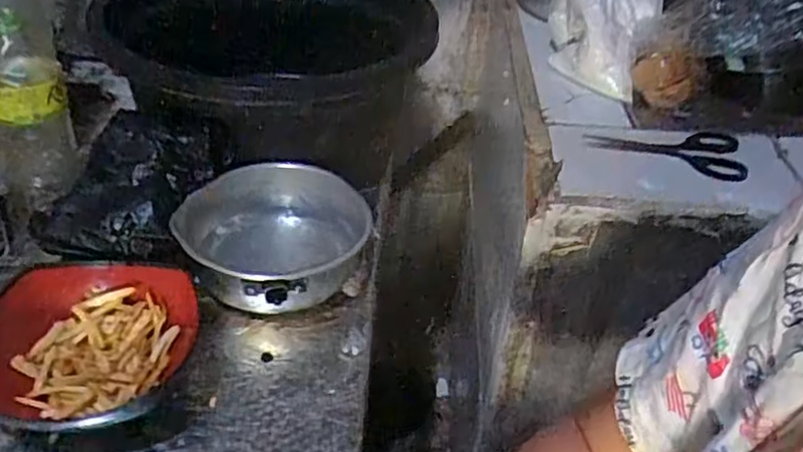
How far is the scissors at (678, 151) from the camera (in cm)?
66.6
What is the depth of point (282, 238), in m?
0.678
